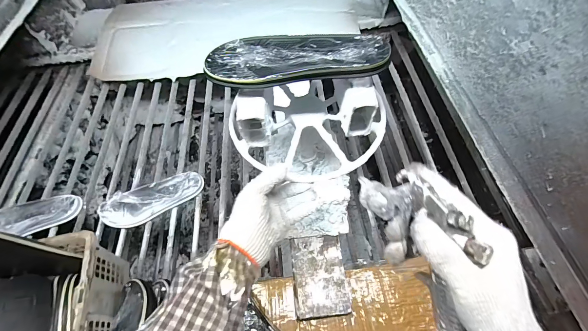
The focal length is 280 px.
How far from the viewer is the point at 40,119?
3.265 feet

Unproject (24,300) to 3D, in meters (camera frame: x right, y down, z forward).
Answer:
(-0.466, 0.233, 0.483)

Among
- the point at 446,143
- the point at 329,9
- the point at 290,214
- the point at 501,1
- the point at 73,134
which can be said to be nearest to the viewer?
the point at 290,214

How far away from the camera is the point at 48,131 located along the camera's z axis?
3.198 feet

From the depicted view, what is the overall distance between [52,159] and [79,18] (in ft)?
2.130

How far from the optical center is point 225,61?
1.370 feet

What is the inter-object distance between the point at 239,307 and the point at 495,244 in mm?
273

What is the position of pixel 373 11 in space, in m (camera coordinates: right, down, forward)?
(0.302, -0.585, 1.066)

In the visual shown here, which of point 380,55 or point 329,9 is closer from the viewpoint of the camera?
point 380,55

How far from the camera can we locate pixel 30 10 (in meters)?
0.984

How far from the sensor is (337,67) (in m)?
0.393

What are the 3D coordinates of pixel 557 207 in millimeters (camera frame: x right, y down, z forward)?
(433, 69, 460)

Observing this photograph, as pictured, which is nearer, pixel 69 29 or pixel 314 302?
pixel 314 302

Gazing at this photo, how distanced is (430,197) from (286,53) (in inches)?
11.61

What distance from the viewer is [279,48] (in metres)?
0.429

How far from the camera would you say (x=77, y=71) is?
1.108 meters

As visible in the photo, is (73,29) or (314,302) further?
(73,29)

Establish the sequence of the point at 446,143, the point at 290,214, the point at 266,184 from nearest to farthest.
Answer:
1. the point at 266,184
2. the point at 290,214
3. the point at 446,143

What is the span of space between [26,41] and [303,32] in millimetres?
1016

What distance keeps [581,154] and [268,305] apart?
0.591 m

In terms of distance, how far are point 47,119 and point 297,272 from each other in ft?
3.455

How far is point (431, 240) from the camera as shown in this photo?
22.9 centimetres

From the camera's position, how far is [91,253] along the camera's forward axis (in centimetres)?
50.4
